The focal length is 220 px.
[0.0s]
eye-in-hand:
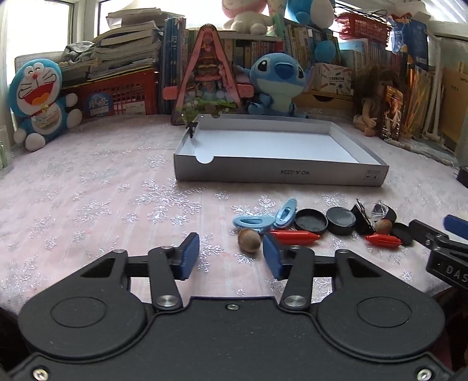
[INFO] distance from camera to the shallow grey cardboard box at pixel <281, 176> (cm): 26.6
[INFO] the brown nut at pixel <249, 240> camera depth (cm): 17.1
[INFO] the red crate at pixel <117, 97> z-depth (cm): 53.2
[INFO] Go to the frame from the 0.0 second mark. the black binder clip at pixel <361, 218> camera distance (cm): 19.2
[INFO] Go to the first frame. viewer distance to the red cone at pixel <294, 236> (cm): 17.8
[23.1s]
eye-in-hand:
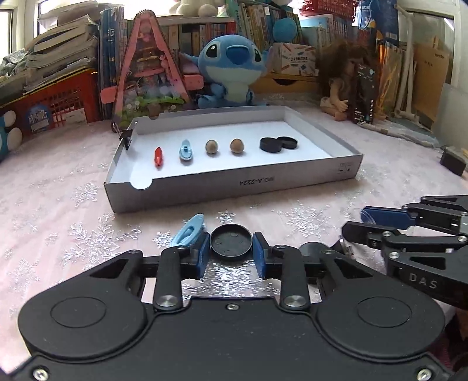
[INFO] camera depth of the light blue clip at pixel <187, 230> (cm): 17.2
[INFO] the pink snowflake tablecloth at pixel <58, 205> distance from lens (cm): 19.7
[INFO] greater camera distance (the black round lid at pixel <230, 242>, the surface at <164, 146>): surface at <164, 146>
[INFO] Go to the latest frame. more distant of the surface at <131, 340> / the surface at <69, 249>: surface at <69, 249>
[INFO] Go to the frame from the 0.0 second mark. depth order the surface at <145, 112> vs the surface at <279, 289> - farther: surface at <145, 112>
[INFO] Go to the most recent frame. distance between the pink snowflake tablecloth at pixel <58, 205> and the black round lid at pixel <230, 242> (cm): 20.8
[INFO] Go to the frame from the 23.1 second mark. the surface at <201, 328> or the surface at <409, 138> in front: surface at <201, 328>
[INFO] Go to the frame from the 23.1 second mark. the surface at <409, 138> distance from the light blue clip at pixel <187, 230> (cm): 57.1
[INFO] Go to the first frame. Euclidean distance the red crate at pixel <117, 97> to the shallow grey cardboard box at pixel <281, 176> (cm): 53.2
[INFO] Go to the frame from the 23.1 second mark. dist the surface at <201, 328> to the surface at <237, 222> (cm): 14.5
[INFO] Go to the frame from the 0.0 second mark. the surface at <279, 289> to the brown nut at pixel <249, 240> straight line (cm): 4.7
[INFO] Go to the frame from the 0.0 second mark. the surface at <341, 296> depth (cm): 5.7
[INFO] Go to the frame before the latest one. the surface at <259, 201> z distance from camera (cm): 23.8
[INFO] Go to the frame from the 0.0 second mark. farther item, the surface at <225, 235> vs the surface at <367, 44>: surface at <367, 44>
